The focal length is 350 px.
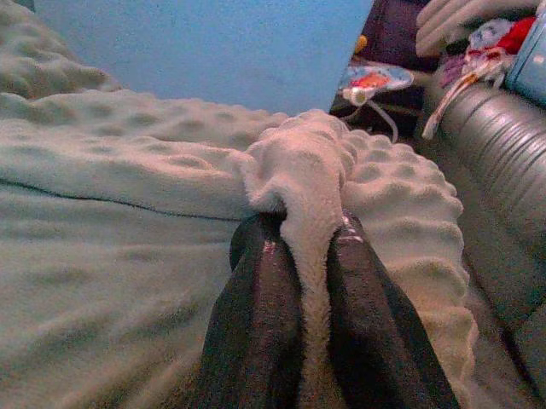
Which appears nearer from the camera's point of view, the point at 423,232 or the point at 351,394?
the point at 351,394

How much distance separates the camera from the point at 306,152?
84 mm

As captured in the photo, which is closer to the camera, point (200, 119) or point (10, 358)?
point (10, 358)

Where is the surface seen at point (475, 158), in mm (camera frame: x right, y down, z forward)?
(516, -107, 882)

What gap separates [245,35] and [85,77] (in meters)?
0.192

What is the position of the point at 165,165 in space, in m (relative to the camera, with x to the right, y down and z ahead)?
(-0.034, -0.011, 0.106)

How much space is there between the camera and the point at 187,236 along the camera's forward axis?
0.336 feet

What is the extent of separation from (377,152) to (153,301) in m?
0.121

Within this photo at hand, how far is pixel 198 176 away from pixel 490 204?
85.7 cm

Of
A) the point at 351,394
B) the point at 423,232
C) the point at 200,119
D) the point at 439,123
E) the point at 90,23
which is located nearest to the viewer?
the point at 351,394

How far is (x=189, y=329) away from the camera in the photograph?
83 mm

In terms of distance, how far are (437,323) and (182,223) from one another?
0.250 ft

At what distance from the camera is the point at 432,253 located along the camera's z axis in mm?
116

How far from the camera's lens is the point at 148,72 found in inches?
14.55

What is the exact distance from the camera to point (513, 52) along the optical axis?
1.116m

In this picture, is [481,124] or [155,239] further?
[481,124]

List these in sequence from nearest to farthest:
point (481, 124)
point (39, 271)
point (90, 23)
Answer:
point (39, 271) < point (90, 23) < point (481, 124)

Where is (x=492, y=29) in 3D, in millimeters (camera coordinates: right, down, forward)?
(794, -623, 1254)

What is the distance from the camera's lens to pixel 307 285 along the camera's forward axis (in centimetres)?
6.5

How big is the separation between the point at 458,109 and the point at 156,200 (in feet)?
3.842

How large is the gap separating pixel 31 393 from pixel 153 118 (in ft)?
0.386

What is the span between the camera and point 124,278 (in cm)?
8.9

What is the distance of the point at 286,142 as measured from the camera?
9.5cm
